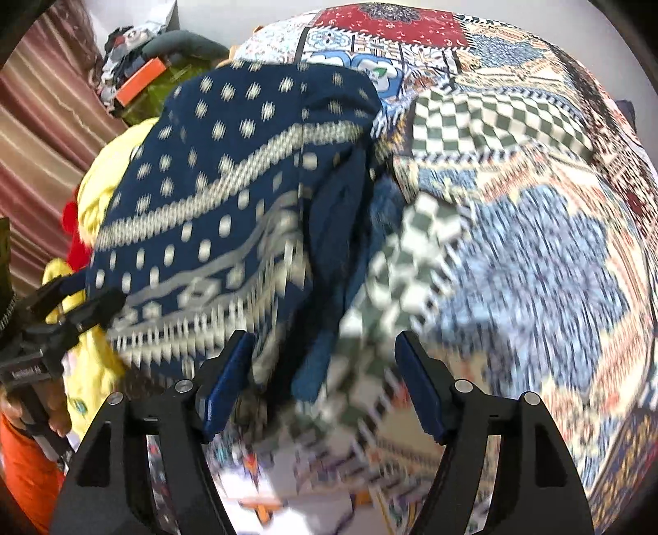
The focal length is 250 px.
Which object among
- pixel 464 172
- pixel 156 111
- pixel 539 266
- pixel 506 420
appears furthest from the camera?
pixel 156 111

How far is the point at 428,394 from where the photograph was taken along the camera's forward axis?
0.227 feet

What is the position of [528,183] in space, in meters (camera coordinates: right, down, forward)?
(0.111, -0.048, 0.096)

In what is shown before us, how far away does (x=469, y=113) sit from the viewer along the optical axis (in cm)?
13.6

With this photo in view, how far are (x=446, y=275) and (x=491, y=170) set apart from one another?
7.7cm

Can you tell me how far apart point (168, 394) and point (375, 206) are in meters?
0.138

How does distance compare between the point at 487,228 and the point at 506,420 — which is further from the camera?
the point at 487,228

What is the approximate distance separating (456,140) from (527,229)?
0.092 meters

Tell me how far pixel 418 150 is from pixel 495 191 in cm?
6.8

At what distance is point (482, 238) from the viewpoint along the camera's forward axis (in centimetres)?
10.0

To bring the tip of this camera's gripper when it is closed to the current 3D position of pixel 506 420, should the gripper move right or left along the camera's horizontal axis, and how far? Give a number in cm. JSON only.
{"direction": "right", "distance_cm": 5.6}

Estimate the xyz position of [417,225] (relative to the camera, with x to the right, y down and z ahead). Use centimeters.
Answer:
(4.9, -2.4, 12.1)

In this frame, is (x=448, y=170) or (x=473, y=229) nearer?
(x=473, y=229)

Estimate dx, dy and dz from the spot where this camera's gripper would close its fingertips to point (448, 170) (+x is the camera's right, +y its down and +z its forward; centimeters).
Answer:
(7.8, -9.9, 0.6)

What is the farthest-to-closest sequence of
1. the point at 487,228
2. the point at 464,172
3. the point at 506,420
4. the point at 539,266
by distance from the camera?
the point at 464,172 > the point at 487,228 > the point at 539,266 > the point at 506,420

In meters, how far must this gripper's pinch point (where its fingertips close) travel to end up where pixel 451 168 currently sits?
0.130

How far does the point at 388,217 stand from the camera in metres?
0.134

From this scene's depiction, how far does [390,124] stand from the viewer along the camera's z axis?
7.03 inches

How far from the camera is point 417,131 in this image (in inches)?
6.28

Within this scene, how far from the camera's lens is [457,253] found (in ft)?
0.337

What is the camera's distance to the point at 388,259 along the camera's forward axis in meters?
0.121

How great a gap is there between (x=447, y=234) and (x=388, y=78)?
0.218 metres

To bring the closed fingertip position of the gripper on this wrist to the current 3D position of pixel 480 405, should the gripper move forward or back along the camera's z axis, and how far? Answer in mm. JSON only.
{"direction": "back", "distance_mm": 71}

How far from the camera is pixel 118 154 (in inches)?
8.28

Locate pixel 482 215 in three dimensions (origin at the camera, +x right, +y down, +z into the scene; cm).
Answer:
(8.2, -2.9, 10.8)

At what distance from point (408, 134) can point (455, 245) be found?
108 mm
